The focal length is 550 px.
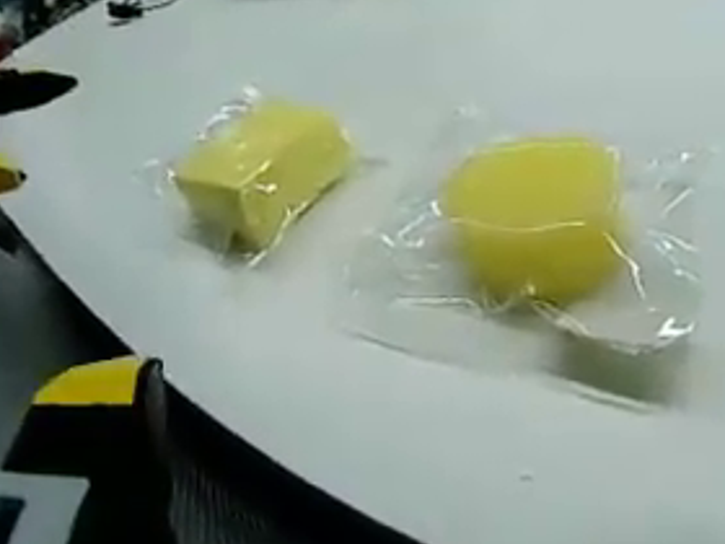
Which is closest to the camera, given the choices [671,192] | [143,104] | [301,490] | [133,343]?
[301,490]

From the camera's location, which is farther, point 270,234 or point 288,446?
point 270,234

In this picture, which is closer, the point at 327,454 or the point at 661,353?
the point at 661,353

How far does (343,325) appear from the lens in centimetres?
24.9

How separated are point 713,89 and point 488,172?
0.616 ft

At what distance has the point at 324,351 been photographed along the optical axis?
240mm

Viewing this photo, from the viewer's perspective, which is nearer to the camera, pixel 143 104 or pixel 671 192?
pixel 671 192

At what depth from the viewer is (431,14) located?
0.509 m

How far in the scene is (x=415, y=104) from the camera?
37.4 cm

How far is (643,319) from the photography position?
19.6cm

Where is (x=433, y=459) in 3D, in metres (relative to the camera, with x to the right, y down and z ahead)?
(0.022, 0.068, 0.188)

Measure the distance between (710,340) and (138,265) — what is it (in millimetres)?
312

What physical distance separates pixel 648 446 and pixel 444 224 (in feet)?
0.502

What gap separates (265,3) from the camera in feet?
2.429

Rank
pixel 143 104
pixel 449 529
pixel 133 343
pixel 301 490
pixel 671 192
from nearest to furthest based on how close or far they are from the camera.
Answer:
pixel 449 529 → pixel 301 490 → pixel 671 192 → pixel 133 343 → pixel 143 104

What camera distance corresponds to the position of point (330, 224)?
0.304 m

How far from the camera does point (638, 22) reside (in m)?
0.373

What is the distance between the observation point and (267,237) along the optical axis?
11.95 inches

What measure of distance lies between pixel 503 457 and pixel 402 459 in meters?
0.036

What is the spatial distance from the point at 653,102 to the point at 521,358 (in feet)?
0.655

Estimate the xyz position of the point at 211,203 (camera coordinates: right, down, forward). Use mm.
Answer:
(-88, -35, 306)

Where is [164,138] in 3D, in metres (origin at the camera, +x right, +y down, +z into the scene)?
(-0.184, -0.109, 0.465)

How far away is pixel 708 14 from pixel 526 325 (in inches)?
13.74
